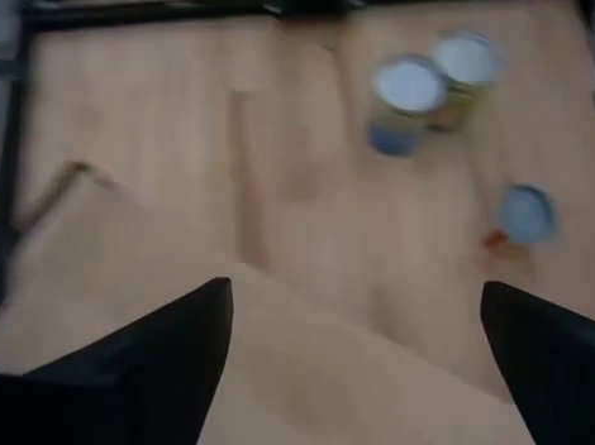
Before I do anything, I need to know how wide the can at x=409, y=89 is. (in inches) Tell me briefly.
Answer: I'd estimate 2.6 in.
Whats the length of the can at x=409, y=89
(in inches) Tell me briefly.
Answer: Around 4.2 in, longest side.
